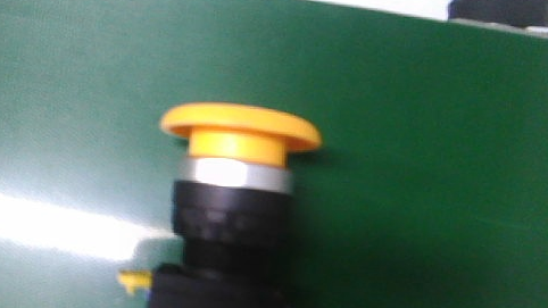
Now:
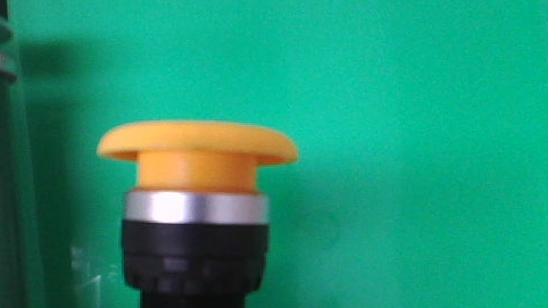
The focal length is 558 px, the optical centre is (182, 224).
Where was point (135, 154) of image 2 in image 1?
moved
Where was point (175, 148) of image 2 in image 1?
moved
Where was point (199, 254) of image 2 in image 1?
moved
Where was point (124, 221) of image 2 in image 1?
moved
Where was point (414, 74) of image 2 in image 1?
out of view
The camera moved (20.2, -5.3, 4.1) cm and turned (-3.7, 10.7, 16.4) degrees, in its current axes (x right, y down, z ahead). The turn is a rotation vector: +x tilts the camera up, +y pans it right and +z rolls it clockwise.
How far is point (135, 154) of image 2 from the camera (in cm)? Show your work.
In image 1: it moved, so can't triangulate
Depth by eye ≈ 11.5 cm
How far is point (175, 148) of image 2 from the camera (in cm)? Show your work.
In image 1: it moved, so can't triangulate
Depth by eye ≈ 9.8 cm
